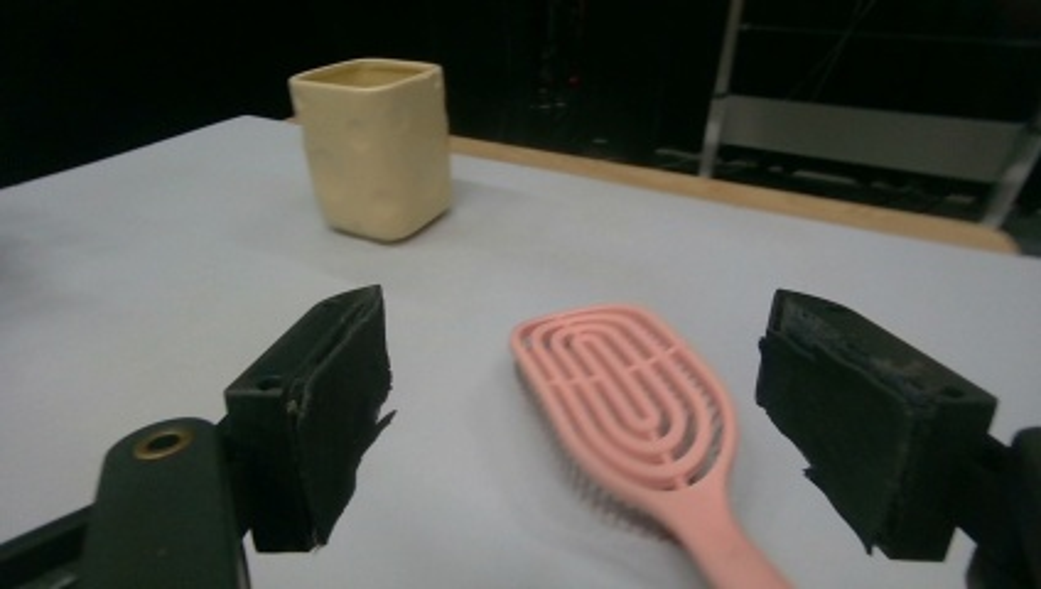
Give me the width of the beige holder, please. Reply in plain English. roughly 0.10 meters
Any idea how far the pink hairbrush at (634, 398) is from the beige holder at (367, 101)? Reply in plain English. I'd say 0.24 meters.
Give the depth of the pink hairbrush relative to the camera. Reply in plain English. 0.22 meters.
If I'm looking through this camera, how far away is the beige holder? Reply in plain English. It's about 0.33 meters away.
